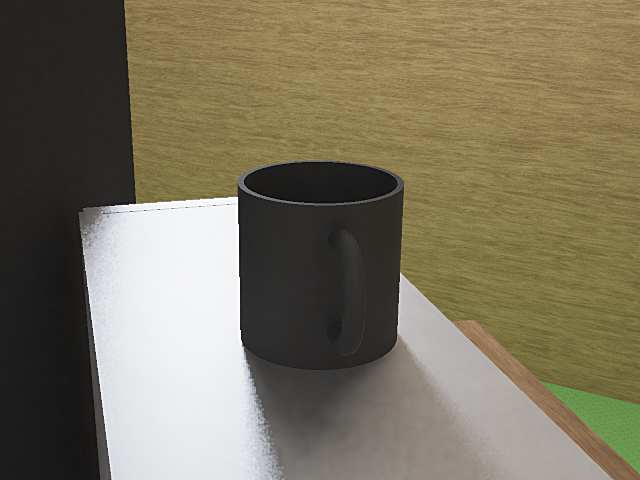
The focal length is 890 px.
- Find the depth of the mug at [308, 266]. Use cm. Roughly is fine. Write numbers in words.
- forty centimetres
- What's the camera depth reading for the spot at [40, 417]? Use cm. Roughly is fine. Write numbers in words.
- sixty-five centimetres
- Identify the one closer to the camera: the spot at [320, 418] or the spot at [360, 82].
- the spot at [320, 418]
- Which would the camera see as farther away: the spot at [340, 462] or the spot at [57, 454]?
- the spot at [57, 454]
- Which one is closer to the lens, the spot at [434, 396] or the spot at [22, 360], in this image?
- the spot at [434, 396]
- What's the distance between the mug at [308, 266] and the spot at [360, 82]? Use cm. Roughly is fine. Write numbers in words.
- two hundred sixty-six centimetres
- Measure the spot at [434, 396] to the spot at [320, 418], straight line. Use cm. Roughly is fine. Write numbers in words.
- six centimetres
